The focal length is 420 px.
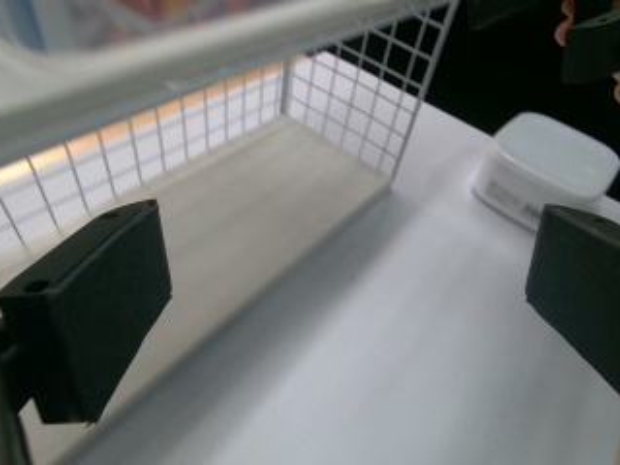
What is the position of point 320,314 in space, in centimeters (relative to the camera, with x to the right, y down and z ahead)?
(0.8, 6.3, 32.4)

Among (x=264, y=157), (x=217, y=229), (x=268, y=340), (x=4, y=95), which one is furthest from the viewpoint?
(x=264, y=157)

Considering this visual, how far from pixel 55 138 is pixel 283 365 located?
21.0 cm

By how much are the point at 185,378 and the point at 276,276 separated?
0.097 metres

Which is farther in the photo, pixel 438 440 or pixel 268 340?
pixel 268 340

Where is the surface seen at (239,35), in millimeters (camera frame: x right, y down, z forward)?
(-29, -80, 172)

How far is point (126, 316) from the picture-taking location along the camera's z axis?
83mm

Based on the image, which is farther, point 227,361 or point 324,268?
point 324,268

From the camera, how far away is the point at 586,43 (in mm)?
170

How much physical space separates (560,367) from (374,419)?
0.161 m

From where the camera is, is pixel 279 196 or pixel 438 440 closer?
pixel 438 440

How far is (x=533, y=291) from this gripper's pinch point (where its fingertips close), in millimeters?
44

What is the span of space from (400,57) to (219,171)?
0.625 meters

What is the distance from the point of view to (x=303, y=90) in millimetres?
549

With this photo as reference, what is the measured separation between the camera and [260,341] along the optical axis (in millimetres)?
301

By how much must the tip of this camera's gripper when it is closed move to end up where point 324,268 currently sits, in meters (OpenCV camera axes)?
(0.000, 0.028, 0.244)

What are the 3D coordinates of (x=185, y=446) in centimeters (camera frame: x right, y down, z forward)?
(-7.4, 12.7, 24.9)

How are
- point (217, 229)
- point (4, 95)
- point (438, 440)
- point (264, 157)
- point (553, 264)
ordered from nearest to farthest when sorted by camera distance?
point (553, 264) < point (4, 95) < point (438, 440) < point (217, 229) < point (264, 157)

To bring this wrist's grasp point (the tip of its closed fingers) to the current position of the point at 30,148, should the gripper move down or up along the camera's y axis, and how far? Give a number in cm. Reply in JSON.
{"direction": "up", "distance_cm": 2.7}

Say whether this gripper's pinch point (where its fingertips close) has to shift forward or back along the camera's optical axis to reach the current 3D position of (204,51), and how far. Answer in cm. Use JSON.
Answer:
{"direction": "forward", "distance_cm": 5.0}

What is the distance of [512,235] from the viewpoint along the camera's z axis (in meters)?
0.418

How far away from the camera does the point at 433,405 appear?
28.6 centimetres

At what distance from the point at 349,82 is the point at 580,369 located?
0.442 metres

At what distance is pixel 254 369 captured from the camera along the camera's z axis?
11.31 inches

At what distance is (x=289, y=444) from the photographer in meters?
0.257

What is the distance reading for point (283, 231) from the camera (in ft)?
1.176

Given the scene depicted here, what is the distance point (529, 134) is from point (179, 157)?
0.355 m
